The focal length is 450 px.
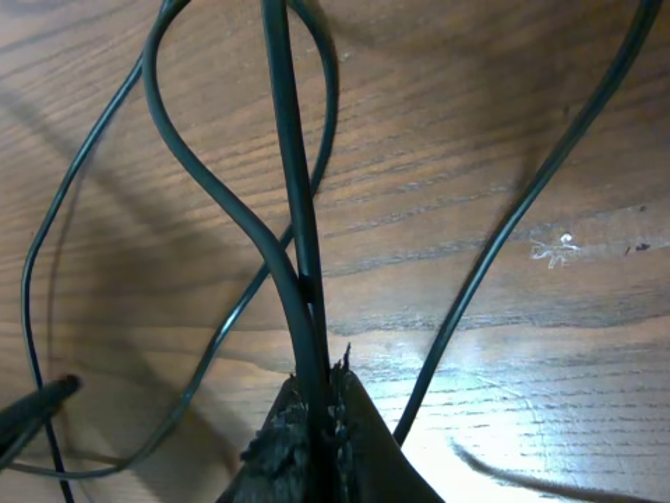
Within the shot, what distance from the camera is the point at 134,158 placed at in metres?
0.231

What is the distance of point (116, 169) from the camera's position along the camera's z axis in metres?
0.236

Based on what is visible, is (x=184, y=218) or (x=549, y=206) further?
(x=184, y=218)

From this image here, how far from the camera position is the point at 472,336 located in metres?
0.177

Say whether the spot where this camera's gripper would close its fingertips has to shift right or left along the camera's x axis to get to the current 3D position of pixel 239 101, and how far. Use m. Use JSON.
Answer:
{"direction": "left", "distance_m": 0.038}

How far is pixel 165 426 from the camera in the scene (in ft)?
0.807

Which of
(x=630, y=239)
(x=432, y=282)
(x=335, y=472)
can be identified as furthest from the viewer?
(x=432, y=282)

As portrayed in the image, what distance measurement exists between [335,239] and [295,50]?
8.1 cm

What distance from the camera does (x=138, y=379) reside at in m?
0.250

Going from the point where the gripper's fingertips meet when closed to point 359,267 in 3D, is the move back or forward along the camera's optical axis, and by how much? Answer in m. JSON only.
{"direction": "forward", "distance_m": 0.096}

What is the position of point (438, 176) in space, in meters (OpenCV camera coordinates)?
(0.039, -0.028, 0.175)

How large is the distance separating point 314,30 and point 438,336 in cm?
13.4

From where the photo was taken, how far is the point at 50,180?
0.257 m

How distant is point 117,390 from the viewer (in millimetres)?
257

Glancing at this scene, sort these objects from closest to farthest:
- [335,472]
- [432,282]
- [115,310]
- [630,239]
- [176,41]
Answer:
[335,472] < [630,239] < [432,282] < [176,41] < [115,310]

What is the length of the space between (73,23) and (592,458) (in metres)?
0.315

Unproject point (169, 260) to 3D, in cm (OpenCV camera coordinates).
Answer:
(-8.6, 0.5, 23.0)

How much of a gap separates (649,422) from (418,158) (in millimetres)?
121

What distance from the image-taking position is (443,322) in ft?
0.593

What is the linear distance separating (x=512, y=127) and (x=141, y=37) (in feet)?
0.592

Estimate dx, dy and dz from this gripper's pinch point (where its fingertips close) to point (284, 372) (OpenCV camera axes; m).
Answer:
(-0.018, 0.022, 0.117)

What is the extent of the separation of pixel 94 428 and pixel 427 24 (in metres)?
0.284

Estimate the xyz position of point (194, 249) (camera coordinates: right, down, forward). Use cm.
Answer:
(-7.0, -0.1, 22.3)

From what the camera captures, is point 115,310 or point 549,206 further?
point 115,310

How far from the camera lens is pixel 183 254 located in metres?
0.226

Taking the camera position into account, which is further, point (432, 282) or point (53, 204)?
point (53, 204)

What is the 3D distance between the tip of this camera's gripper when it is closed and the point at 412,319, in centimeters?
9.8
